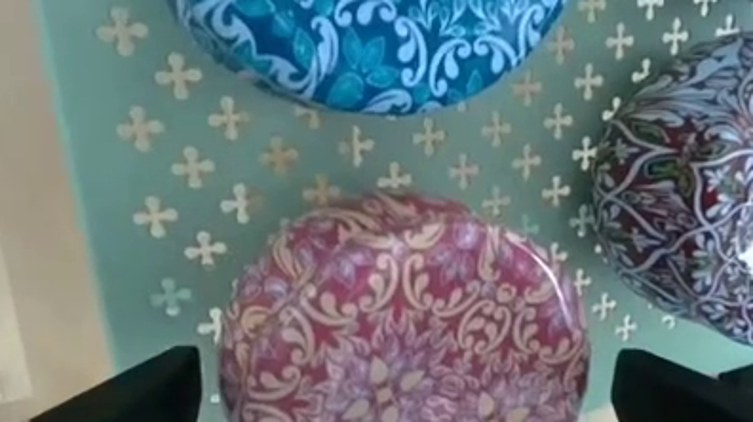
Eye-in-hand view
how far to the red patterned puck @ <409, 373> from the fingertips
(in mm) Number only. 17
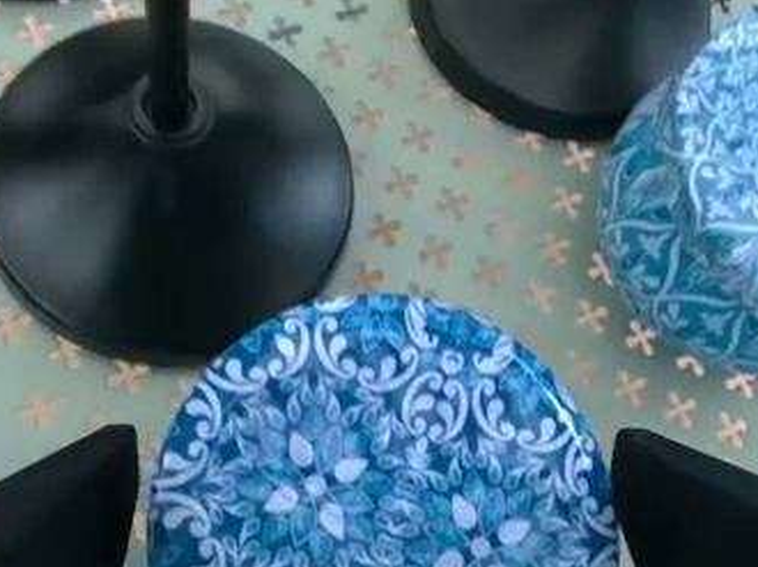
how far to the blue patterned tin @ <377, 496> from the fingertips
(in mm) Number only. 20
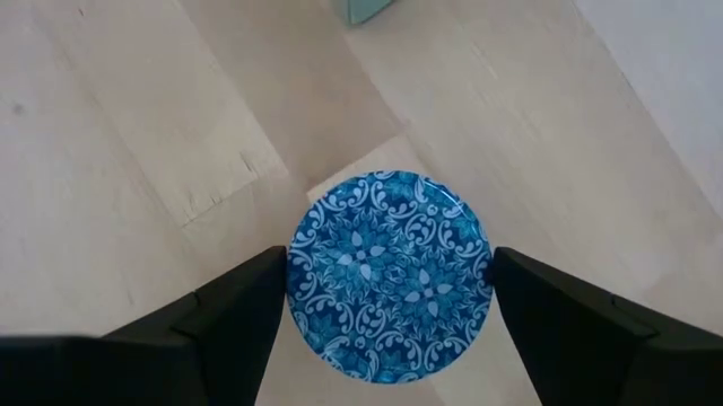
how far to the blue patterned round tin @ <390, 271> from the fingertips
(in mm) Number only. 7
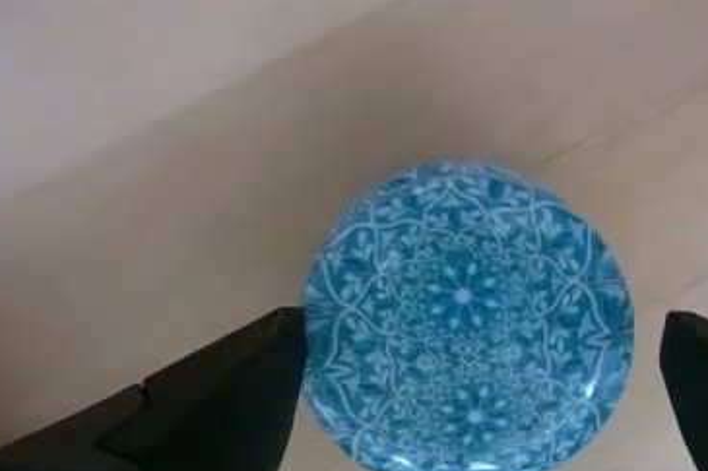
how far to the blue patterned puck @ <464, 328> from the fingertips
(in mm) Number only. 5
